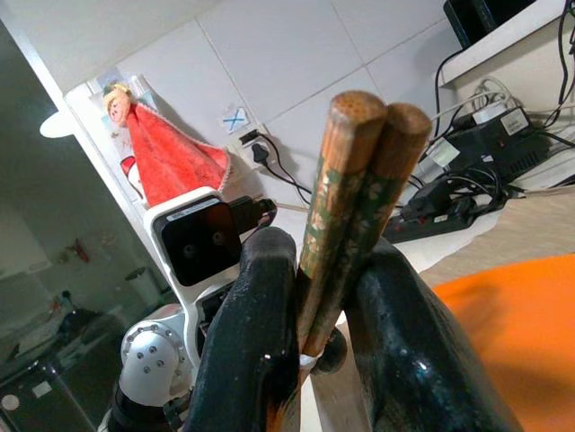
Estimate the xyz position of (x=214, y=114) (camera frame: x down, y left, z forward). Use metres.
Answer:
(-0.224, 0.169, 0.831)

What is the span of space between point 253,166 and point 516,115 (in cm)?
51.3

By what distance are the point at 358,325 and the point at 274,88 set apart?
2.691 ft

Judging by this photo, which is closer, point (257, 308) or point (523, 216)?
point (257, 308)

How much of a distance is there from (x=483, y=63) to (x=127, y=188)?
2.664ft

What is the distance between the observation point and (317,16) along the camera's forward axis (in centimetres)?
82.2

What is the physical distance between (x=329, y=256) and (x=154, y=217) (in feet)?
0.510

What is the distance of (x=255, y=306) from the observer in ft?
0.209

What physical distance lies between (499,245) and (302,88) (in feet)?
1.832

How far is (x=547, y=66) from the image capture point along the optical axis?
579 mm

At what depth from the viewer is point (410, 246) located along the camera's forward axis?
629 mm

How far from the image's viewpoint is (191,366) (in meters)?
0.276

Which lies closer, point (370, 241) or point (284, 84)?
point (370, 241)

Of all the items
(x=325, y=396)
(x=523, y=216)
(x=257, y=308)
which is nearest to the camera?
(x=257, y=308)

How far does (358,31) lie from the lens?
2.717 ft

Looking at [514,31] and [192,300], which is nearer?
[192,300]

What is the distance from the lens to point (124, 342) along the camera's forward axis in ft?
0.941

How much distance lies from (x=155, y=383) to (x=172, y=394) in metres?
0.019

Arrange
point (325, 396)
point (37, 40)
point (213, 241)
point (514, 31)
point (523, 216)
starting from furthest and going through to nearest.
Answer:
point (37, 40) > point (514, 31) > point (523, 216) > point (325, 396) > point (213, 241)

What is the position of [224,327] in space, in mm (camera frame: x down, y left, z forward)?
(20, 11, 62)

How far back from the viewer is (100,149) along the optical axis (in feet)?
2.742

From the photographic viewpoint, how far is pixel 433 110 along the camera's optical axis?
0.844 metres

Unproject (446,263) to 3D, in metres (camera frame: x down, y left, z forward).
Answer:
(0.068, -0.212, 0.477)
